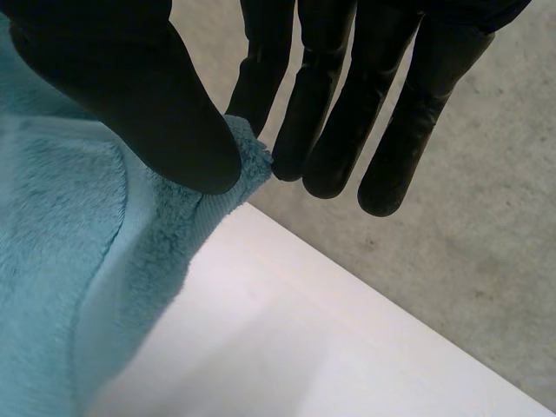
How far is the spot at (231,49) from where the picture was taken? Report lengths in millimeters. 724 mm.
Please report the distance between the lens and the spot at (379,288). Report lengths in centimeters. 67.2 cm.
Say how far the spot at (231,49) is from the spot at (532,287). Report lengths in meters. 0.716 m.
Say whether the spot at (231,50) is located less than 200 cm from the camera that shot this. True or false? True.
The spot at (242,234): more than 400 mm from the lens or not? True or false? True.
